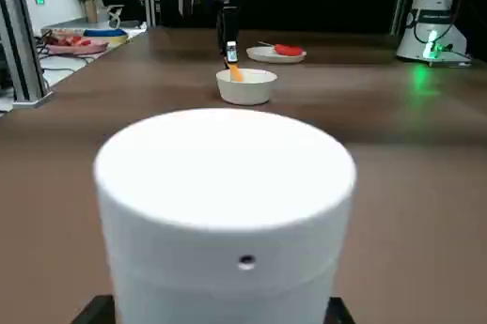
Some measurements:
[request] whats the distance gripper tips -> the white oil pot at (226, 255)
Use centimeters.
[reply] 9.0 centimeters
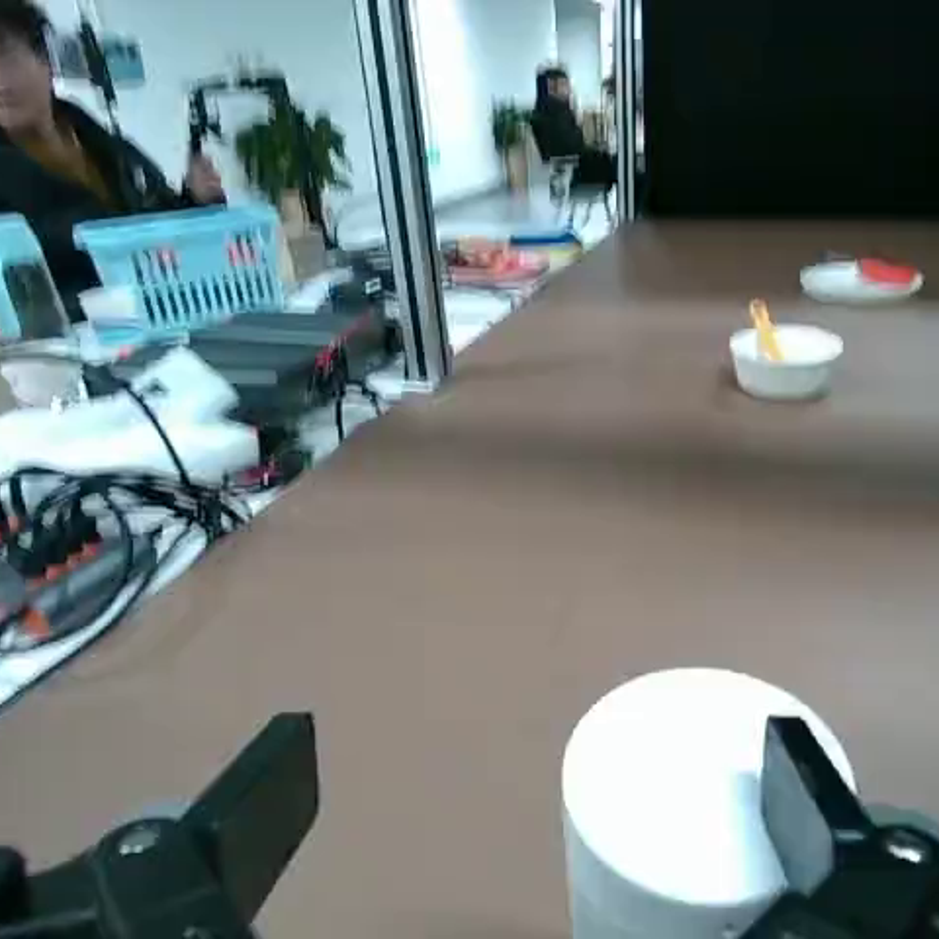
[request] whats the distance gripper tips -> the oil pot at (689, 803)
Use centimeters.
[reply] 3.2 centimeters
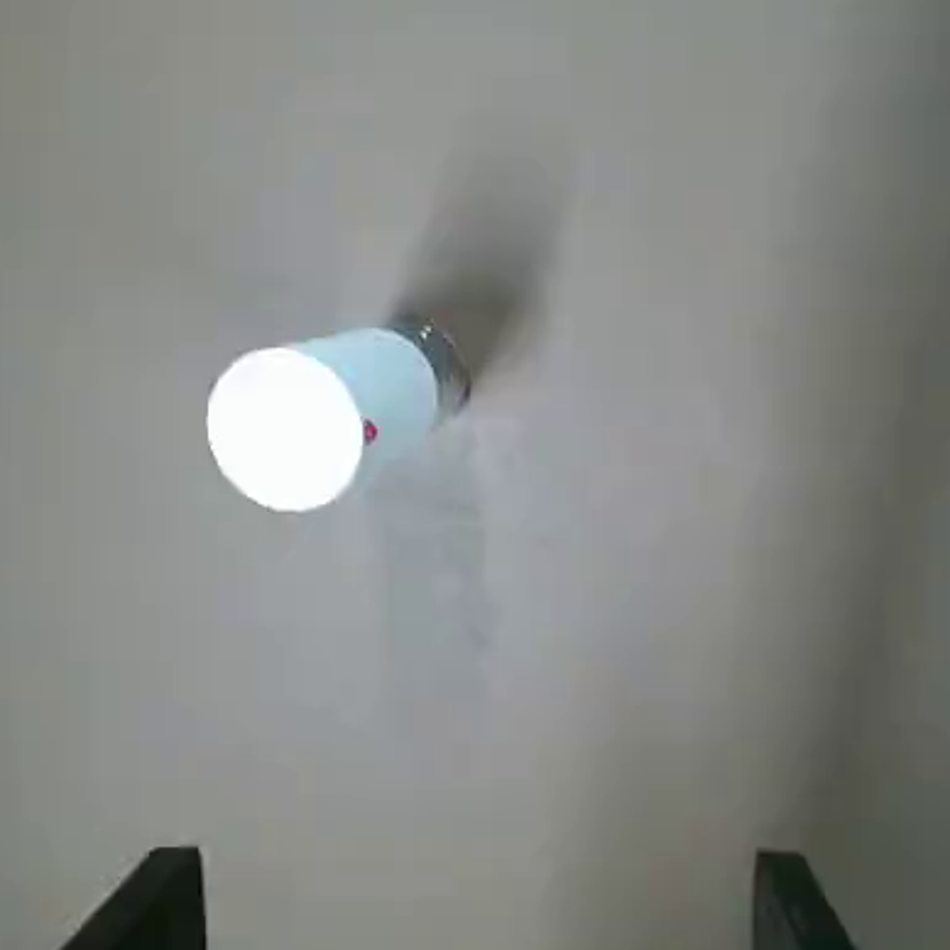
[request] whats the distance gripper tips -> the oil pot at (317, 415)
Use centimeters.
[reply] 22.7 centimeters
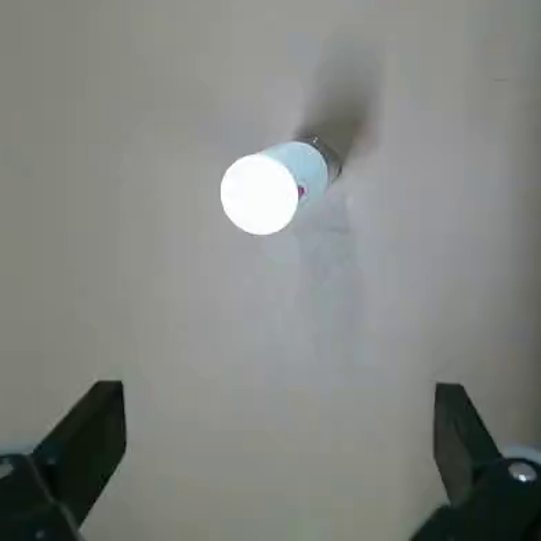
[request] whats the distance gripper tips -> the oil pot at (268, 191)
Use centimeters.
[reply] 24.9 centimeters
